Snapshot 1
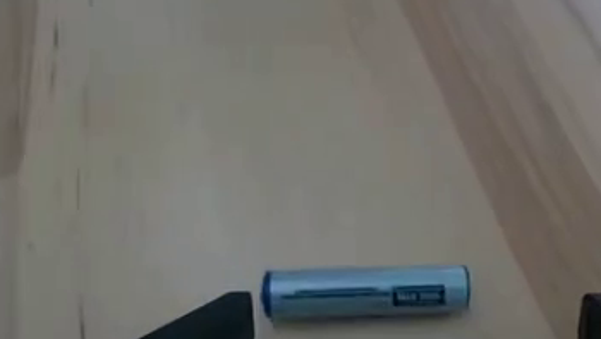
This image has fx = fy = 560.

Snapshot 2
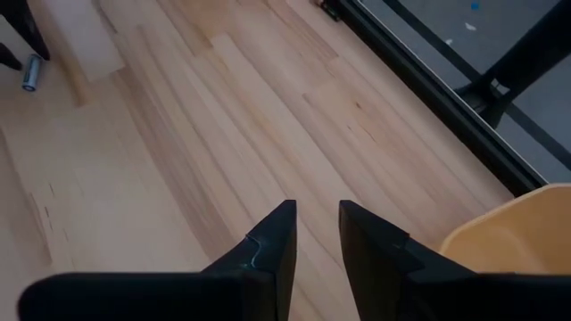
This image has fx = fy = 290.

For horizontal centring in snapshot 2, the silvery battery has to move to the right.
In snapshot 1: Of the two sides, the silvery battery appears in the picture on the right.
